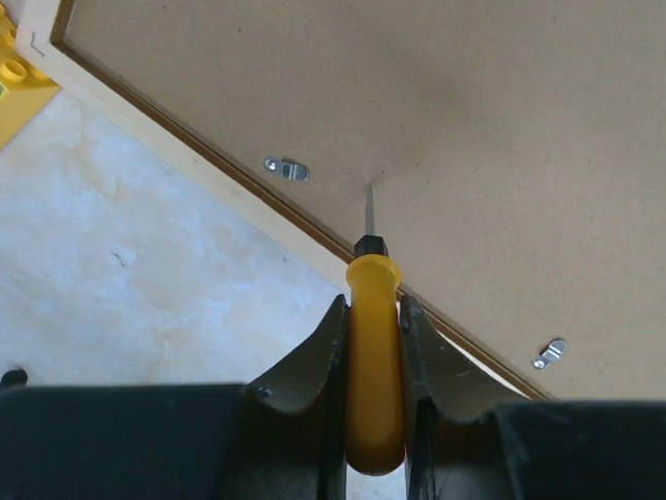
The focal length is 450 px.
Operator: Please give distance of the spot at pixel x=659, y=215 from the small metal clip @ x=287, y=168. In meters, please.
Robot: 0.174
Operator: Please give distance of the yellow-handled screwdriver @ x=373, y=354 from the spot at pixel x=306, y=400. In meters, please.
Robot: 0.045
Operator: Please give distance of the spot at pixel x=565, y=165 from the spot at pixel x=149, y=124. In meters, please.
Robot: 0.204
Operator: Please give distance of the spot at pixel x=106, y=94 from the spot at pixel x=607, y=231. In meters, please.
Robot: 0.254
